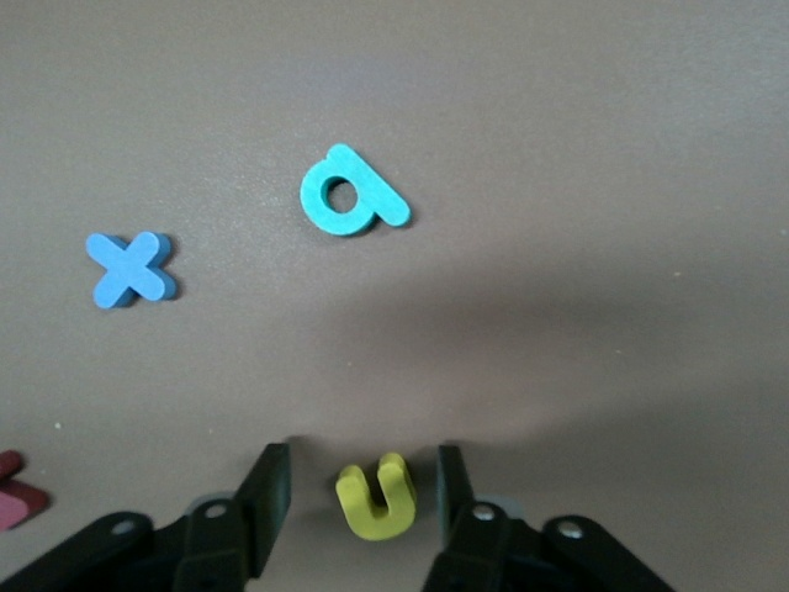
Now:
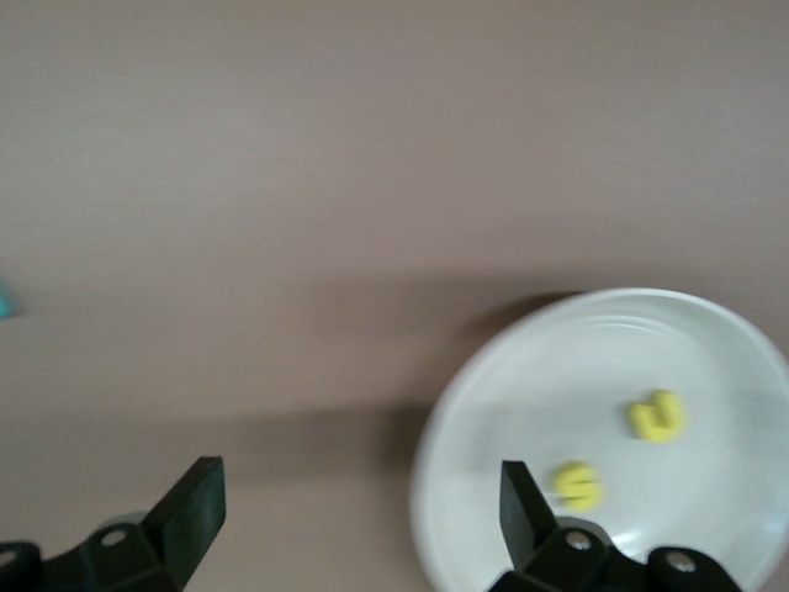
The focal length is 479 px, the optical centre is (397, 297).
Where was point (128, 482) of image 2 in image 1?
[637, 431]
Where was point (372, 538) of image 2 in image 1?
out of view
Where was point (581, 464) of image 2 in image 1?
out of view
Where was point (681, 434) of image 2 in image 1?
out of view
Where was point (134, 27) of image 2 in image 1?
out of view
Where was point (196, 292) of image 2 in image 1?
[687, 105]
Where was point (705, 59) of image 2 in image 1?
out of view
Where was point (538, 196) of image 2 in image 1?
out of view
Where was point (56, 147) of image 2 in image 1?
out of view
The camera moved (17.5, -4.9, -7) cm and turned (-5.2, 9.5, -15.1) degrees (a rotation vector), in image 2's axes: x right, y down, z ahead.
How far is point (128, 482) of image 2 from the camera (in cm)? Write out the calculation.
Match in image 1: (637, 431)
Lens distortion: small
With the camera's turn undone = (637, 431) rotated by (5.2, -9.5, 15.1) degrees = (508, 422)
Parallax in x = 508 − 128 = 380 px
Pixels from centre = 508 − 397 = 111 px
Depth = (focal length × move right − pixels from centre × move ahead) / parallax = (479 × 17.5 − 111 × (-7)) / 380 = (8382.5 − (-777)) / 380 = 9159.5 / 380 = 24.1 cm
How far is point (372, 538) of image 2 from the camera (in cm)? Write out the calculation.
Match in image 1: out of view, so can't triangulate
Depth ≈ 25.4 cm
